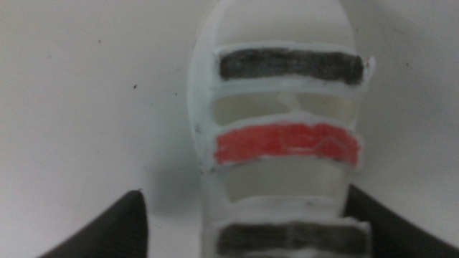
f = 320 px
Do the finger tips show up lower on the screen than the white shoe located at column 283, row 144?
Yes.
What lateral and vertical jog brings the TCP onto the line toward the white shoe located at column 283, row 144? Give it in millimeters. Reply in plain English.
10 millimeters to the right and 35 millimeters up in the end effector's frame.
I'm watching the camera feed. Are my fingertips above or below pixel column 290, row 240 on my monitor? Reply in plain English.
The fingertips appear above pixel column 290, row 240 in the photo.
